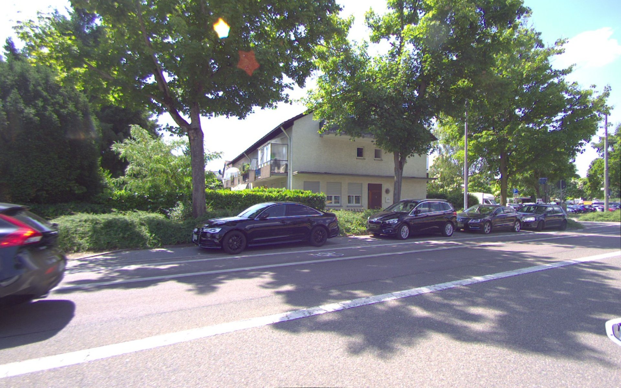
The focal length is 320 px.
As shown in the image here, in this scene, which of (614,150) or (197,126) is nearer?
(197,126)

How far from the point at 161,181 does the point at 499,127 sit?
913 inches

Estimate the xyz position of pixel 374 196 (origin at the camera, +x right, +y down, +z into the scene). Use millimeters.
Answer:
(4891, 26, 25300)

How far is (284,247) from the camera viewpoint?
10.0 m

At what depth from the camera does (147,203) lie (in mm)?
13977

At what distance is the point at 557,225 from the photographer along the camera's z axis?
19390mm

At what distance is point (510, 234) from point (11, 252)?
1641cm

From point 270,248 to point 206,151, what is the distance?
786 cm

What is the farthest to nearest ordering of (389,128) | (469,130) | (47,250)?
(469,130)
(389,128)
(47,250)

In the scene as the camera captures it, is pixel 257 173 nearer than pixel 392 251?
No

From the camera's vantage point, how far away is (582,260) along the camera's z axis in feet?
25.2

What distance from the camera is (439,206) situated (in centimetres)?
1415

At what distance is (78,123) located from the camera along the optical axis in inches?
522

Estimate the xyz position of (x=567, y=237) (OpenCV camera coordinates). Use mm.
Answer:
(10264, 1601, 12850)

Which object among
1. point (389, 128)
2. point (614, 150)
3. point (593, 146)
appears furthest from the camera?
point (593, 146)

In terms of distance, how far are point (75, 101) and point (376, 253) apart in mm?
13797

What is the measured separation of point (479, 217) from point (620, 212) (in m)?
25.1

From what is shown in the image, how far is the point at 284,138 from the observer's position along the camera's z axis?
23928 millimetres

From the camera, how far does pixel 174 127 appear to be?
496 inches

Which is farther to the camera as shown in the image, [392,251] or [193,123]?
[193,123]

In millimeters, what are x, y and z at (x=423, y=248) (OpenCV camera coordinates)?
(3327, 1517, 9587)

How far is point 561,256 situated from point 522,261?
5.74 ft

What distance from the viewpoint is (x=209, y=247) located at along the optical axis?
31.4ft
